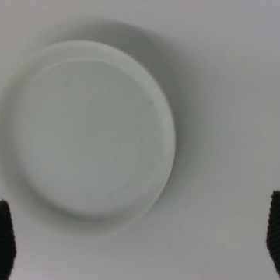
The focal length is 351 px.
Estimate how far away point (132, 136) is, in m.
0.325
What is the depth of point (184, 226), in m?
0.313
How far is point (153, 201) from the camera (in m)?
0.311
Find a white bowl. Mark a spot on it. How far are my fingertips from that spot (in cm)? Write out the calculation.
Where the fingertips would meet: pixel (145, 236), depth ~ 11.9 cm
White bowl: pixel (87, 133), depth ~ 33.8 cm
Forward = object depth - fingertip depth = 33.8 - 11.9 = 21.9 cm
Right of the fingertips ~ -4.2 cm
Down from the fingertips ~ -4.0 cm
Straight-line distance = sqrt(forward**2 + right**2 + down**2) = sqrt(21.9**2 + (-4.2)**2 + (-4.0)**2) = 22.7 cm
